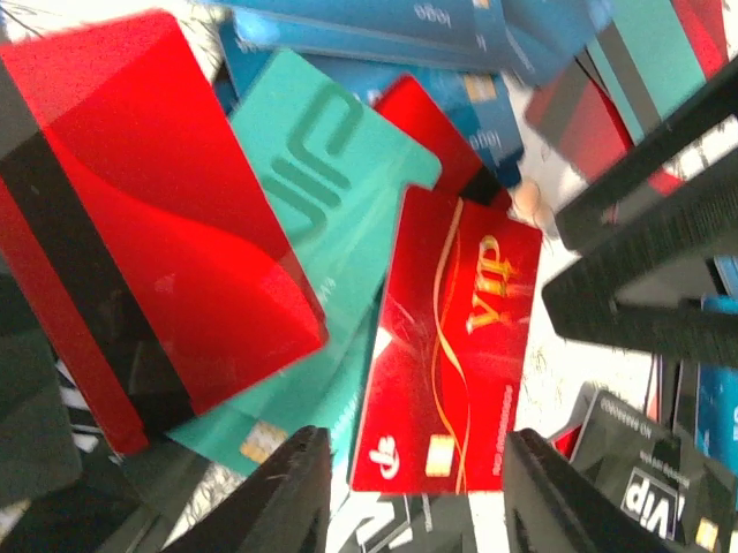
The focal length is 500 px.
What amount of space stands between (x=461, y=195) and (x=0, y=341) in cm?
11.8

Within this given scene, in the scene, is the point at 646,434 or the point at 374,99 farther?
the point at 646,434

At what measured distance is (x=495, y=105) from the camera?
159 mm

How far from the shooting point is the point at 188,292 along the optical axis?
120mm

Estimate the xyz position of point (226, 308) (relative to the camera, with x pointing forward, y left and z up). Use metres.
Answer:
(0.122, 0.034, -0.008)

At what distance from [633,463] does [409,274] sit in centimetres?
10.9

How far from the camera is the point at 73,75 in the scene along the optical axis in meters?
0.115

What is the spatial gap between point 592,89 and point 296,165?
12.3 centimetres

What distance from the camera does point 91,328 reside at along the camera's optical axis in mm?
113

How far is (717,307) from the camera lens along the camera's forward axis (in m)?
0.190

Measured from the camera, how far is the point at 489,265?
152mm

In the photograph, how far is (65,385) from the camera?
0.111 metres

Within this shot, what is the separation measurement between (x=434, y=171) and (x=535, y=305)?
0.193ft

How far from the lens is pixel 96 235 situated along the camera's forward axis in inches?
4.50

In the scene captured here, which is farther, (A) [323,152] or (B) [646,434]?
(B) [646,434]

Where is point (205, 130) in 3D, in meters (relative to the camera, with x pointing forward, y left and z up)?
(0.123, 0.039, 0.035)

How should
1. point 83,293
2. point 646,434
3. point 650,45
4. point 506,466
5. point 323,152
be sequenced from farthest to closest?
point 650,45
point 646,434
point 323,152
point 83,293
point 506,466

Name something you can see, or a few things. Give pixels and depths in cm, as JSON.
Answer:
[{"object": "card", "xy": [451, 334], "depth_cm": 14.6}]
